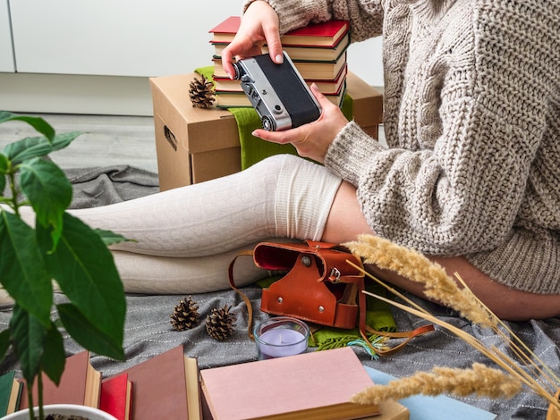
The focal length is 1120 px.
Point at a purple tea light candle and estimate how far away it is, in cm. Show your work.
Location: (281, 338)
Endpoints: (256, 342), (309, 332)
Span in pixels = sqrt((309 - 256)^2 + (342 - 332)^2) = 54 px
Physical span ≈ 6.9 cm
Depth = focal length * physical span / span in pixels = 1120 * 6.9 / 54 = 143.1 cm
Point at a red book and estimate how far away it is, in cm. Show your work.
Location: (291, 37)
Endpoints: (210, 32), (344, 34)
Span in pixels = sqrt((344 - 210)^2 + (34 - 32)^2) = 134 px
Physical span ≈ 20.2 cm
Depth = focal length * physical span / span in pixels = 1120 * 20.2 / 134 = 168.8 cm
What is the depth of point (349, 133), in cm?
155.1
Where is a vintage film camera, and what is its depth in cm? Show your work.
Location: (276, 92)
Endpoints: (241, 59), (310, 121)
Span in pixels = sqrt((310 - 241)^2 + (121 - 59)^2) = 93 px
Physical span ≈ 13.3 cm
Depth = focal length * physical span / span in pixels = 1120 * 13.3 / 93 = 160.2 cm
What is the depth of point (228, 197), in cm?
159.4
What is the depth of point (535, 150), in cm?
144.5
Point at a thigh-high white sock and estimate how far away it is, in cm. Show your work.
Location: (214, 224)
Endpoints: (114, 256), (337, 187)
Span in pixels = sqrt((337 - 114)^2 + (256 - 187)^2) = 233 px
Physical span ≈ 33.5 cm
Depth = focal length * physical span / span in pixels = 1120 * 33.5 / 233 = 161.0 cm
